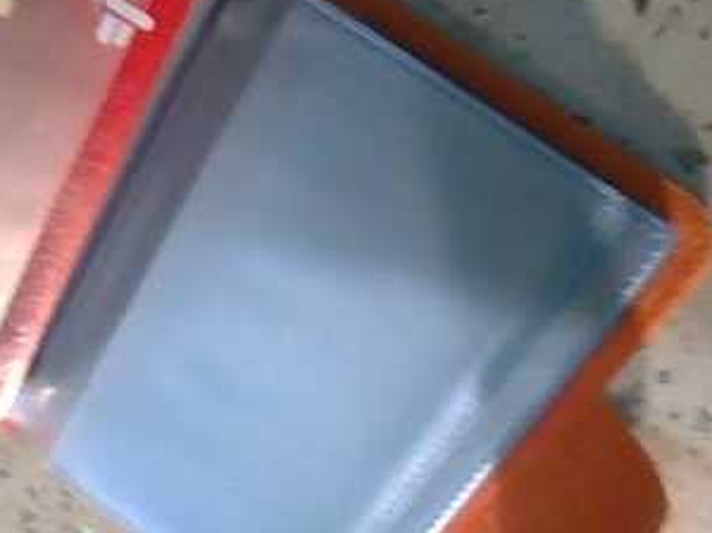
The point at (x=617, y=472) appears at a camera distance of 13.8 centimetres.
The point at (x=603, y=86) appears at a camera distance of 12.8 centimetres.
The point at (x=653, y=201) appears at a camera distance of 12.5 centimetres.
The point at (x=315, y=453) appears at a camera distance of 14.4 centimetres.
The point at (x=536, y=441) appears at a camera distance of 13.9 centimetres.
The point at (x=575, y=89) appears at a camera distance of 12.9 centimetres.
